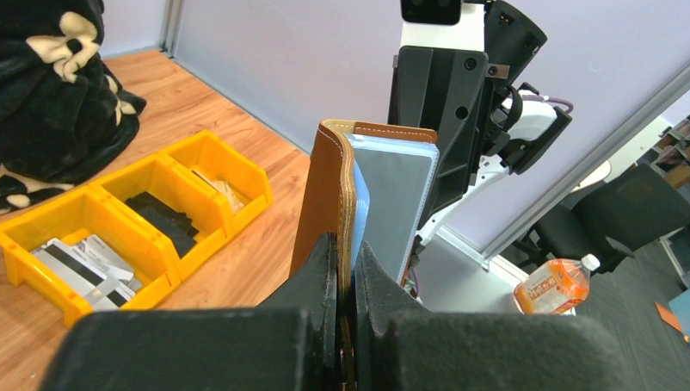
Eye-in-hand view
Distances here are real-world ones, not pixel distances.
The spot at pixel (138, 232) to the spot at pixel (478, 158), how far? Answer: 0.440 metres
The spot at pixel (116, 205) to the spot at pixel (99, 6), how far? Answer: 0.281 metres
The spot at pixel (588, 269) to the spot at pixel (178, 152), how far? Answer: 0.852 metres
